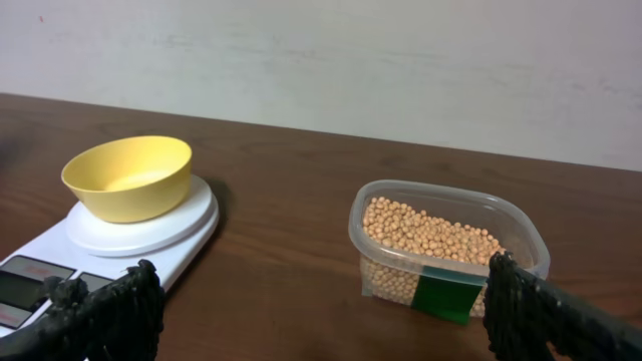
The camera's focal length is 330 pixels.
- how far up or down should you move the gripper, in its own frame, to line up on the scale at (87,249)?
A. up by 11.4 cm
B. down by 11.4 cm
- B. down by 11.4 cm
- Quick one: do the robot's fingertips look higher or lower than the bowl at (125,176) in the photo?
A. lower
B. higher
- A. lower
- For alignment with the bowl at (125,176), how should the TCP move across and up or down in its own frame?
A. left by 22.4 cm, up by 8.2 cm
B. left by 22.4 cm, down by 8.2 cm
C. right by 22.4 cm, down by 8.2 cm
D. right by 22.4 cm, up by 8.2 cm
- B. left by 22.4 cm, down by 8.2 cm
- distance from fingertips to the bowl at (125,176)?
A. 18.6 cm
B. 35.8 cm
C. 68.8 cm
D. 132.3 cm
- B. 35.8 cm
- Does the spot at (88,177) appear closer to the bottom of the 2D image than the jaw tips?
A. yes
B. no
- B. no
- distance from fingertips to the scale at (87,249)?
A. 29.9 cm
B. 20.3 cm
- A. 29.9 cm
